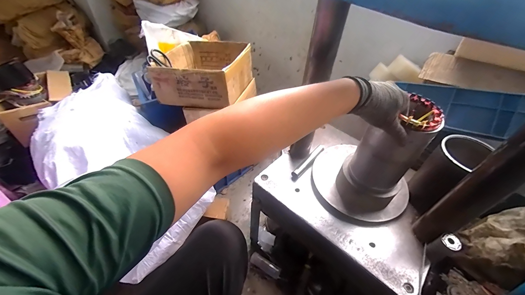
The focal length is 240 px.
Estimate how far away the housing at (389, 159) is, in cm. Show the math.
Opposite edges: (426, 98), (350, 208)
True size ≈ 30.8 cm
Size in the image = √((426 - 350)² + (208 - 98)²) = 134 px
Depth = focal length · true size / size in the image = 240 · 30.8 / 134 = 55.2 cm
